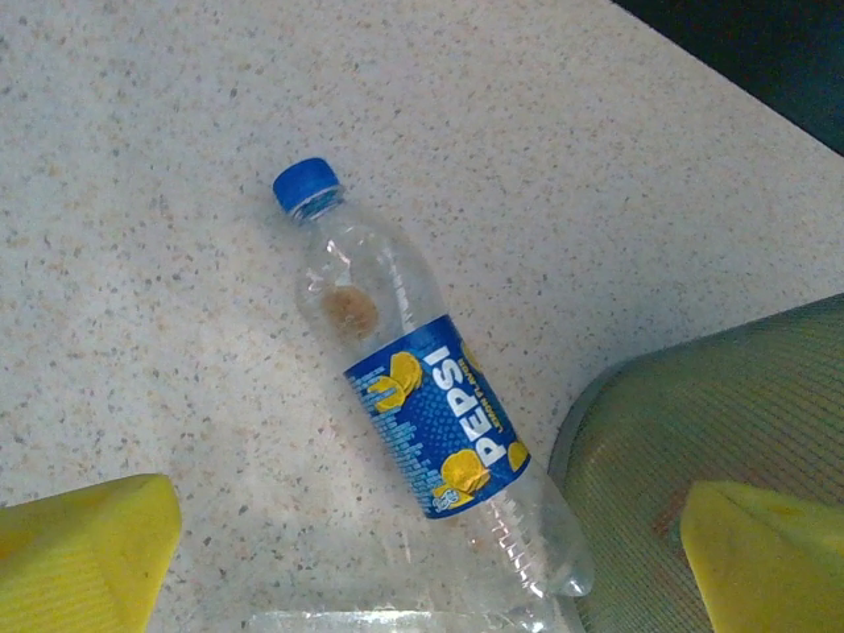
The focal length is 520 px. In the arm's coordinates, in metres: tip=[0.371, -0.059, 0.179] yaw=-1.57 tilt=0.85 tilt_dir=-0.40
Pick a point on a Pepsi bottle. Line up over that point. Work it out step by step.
Pepsi bottle: at (429, 416)
Where the gripper would land: (287, 481)
Offset right in the image ≈ 0.049 m
Offset up in the image ≈ 0.027 m
Image right, in the arm's axes = (cos(yaw), sin(yaw)) = (cos(-1.57), sin(-1.57)) = (0.001, -1.000)
Image up, in the arm's axes = (-sin(yaw), cos(yaw)) = (1.000, 0.001)
Move = offset right · image right + offset up · image up = 0.049 · (0.001, -1.000) + 0.027 · (1.000, 0.001) = (0.027, -0.049) m
Target = tip + move = (0.371, -0.059) + (0.027, -0.049) = (0.398, -0.108) m
Length of the move = √(0.027² + (-0.049)²) = 0.056 m
Lined up before moving (within 0.02 m)? 0.056 ≥ 0.02, so no
